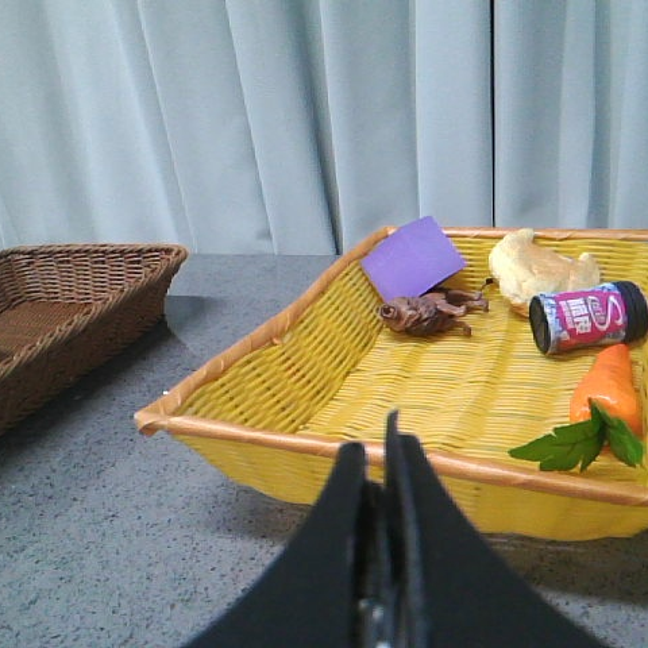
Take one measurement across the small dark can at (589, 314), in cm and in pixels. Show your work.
Physical span ≈ 4.3 cm
Edge pixels: (586, 290), (594, 344)
Span in the image = sqrt((594 - 586)^2 + (344 - 290)^2) = 55 px
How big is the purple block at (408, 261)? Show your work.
Physical span ≈ 7.9 cm
Edge pixels: (374, 284), (447, 237)
Span in the image = sqrt((447 - 374)^2 + (284 - 237)^2) = 87 px
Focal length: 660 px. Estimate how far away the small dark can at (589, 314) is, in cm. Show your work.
Depth = focal length * physical span / span in the image = 660 * 4.3 / 55 = 51.6 cm
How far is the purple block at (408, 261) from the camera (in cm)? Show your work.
Depth = focal length * physical span / span in the image = 660 * 7.9 / 87 = 59.9 cm
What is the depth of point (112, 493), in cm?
43.0
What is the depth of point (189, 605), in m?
0.339
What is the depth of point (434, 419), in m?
0.459
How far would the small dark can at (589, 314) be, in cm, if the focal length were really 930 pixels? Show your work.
Depth = focal length * physical span / span in the image = 930 * 4.3 / 55 = 72.7 cm
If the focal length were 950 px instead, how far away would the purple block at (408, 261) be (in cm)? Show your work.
Depth = focal length * physical span / span in the image = 950 * 7.9 / 87 = 86.3 cm
